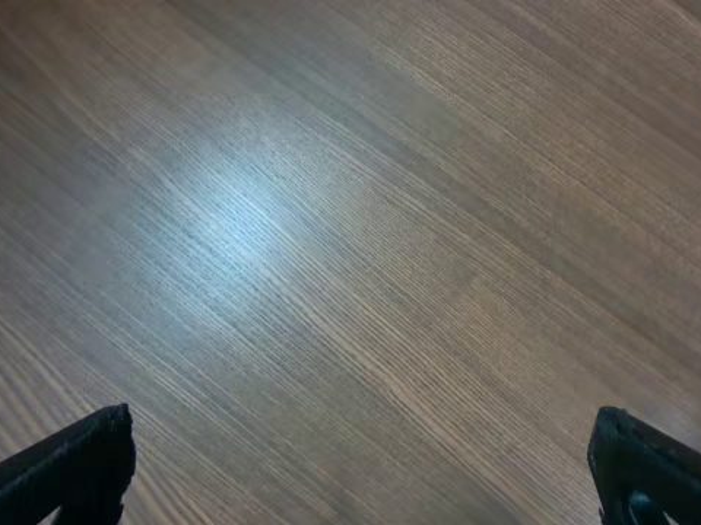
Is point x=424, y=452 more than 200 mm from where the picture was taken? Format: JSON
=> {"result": true}
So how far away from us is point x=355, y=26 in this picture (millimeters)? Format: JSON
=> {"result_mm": 357}
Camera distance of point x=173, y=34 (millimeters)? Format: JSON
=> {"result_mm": 351}
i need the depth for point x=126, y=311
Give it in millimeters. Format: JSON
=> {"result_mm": 303}
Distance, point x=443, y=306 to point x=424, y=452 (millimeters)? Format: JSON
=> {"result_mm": 91}
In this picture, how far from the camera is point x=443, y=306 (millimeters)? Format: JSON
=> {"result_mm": 309}
